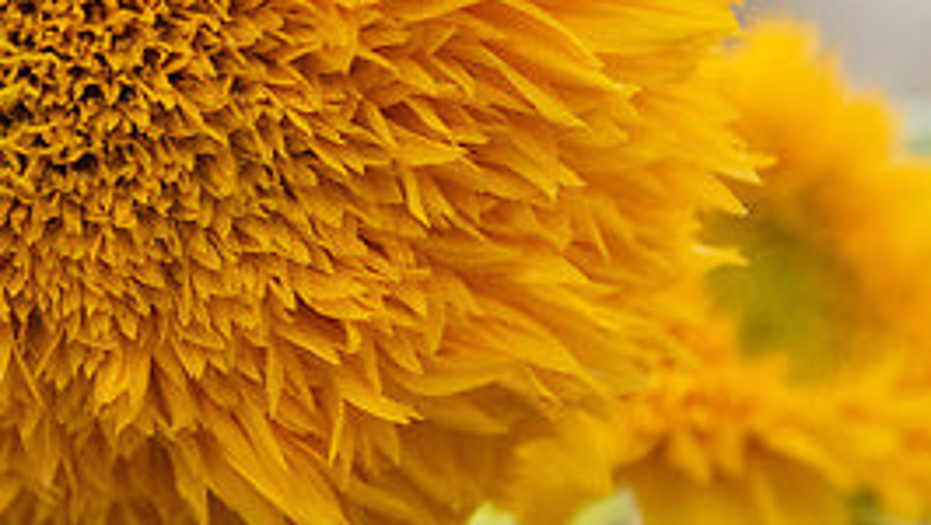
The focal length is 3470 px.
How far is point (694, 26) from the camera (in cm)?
28.8
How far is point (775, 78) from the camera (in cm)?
35.1
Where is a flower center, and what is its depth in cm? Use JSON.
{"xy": [785, 292], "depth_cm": 34.5}
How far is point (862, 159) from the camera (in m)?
0.352
